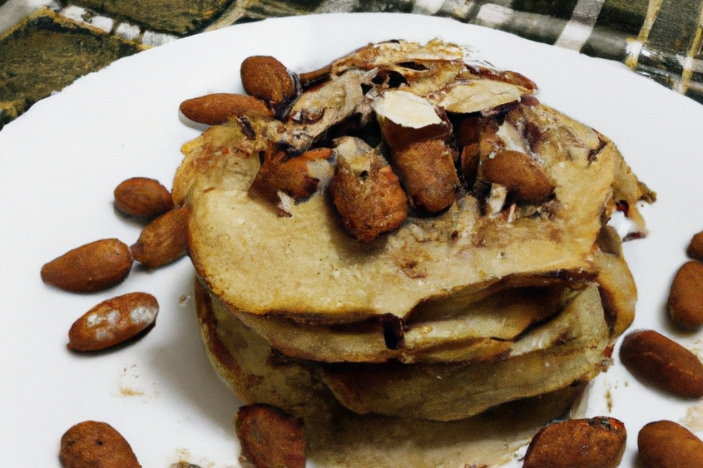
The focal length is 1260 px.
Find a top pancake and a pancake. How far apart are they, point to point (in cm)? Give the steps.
Top pancake: pixel (401, 255), depth ≈ 26.8 cm
Pancake: pixel (414, 260), depth ≈ 26.8 cm
Difference across the image ≈ 0.3 cm
Depth difference = 26.8 − 26.8 = 0.0 cm
Distance = √(difference across the image² + depth difference²) = √(0.3² + 0.0²) = 0.3 cm
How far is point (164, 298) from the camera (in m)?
0.313
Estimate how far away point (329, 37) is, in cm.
36.3
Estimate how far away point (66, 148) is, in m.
0.327
